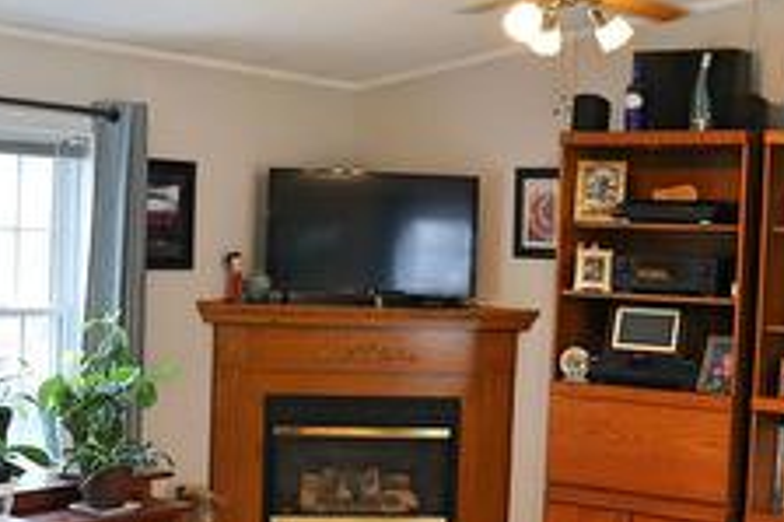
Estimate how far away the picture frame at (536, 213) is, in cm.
666.8
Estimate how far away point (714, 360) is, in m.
5.969
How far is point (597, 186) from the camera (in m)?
6.164
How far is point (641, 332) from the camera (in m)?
6.145
